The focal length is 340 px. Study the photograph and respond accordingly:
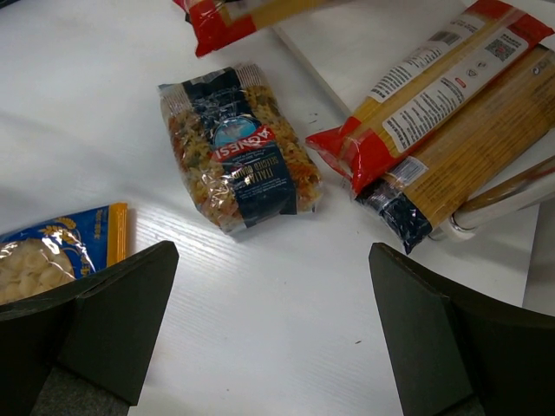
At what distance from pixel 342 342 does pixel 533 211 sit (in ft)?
0.919

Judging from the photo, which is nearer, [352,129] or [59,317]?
[59,317]

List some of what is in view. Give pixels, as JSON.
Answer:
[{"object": "clear blue-labelled bag", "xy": [243, 146]}]

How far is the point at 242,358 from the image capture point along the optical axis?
36.4 centimetres

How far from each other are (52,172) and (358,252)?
1.272 feet

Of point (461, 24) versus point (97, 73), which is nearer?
point (461, 24)

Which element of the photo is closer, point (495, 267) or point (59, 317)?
point (59, 317)

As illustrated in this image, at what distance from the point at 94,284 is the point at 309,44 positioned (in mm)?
366

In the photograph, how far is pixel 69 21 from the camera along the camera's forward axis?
0.479 m

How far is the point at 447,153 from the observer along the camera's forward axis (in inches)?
12.49

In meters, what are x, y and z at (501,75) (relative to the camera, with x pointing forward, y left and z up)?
(0.341, -0.219, 0.132)

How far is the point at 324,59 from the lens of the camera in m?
0.380

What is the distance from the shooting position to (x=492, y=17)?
0.357 metres

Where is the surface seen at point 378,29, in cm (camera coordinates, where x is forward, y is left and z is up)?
(39.1, -10.8, 20.4)

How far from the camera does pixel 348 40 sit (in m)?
0.387

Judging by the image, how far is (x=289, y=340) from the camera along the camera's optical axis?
0.369m

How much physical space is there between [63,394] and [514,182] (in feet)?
0.956

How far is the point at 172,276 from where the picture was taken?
143 millimetres
